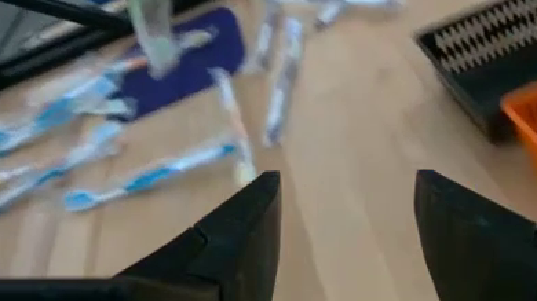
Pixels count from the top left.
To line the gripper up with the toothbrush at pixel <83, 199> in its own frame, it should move 23.2 centimeters left and 18.3 centimeters down.
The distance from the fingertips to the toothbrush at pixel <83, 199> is 41.6 centimeters.
